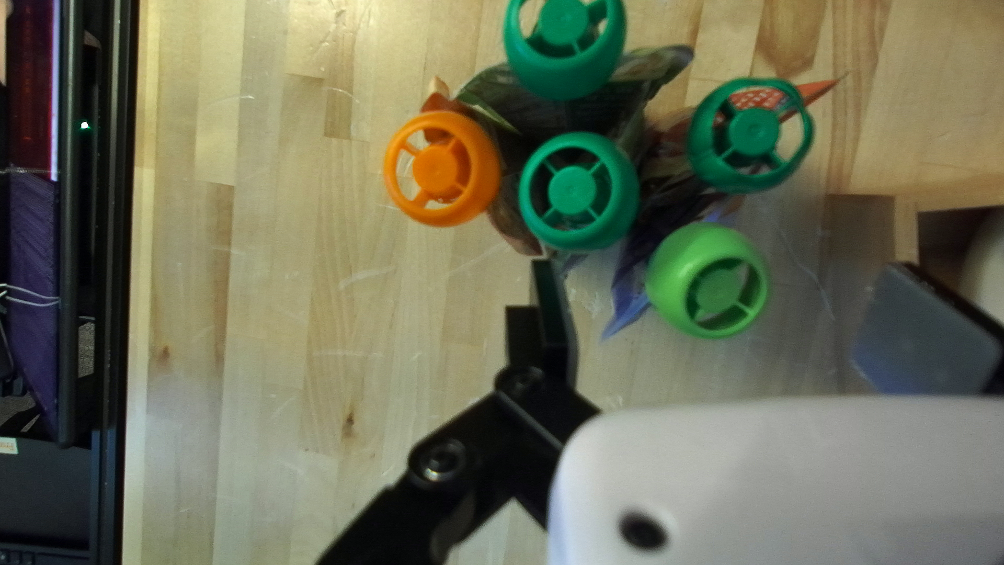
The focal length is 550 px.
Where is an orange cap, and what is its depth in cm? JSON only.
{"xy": [455, 167], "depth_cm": 15.0}
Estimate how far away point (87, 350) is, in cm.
36.4
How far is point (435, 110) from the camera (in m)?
0.16
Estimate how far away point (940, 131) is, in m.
0.26
